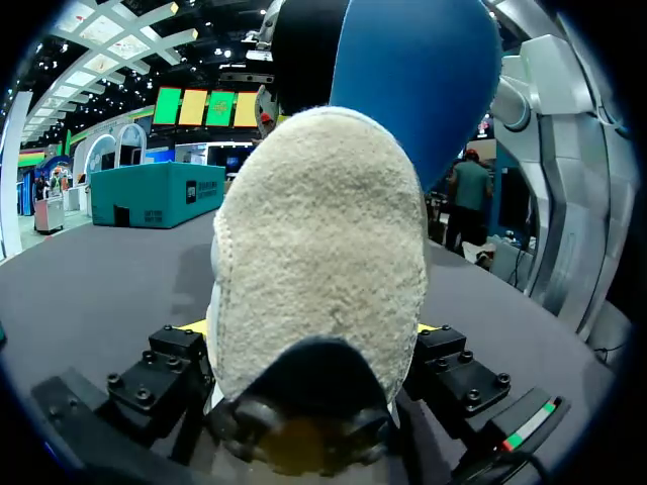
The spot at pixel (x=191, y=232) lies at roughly 36.1 centimeters from the camera.
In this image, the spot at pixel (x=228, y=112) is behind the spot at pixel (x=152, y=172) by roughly 378.5 centimeters.
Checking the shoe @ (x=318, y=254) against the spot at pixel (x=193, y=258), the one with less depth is the shoe @ (x=318, y=254).
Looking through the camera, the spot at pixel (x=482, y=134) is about 272.6 centimeters away.
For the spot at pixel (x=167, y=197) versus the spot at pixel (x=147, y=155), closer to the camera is the spot at pixel (x=167, y=197).
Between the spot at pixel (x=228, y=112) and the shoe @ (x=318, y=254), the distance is 551.8 centimeters.
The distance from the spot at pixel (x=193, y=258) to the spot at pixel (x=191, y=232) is 14.0 centimeters.
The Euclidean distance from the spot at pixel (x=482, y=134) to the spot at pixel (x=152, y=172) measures 458.9 centimeters.
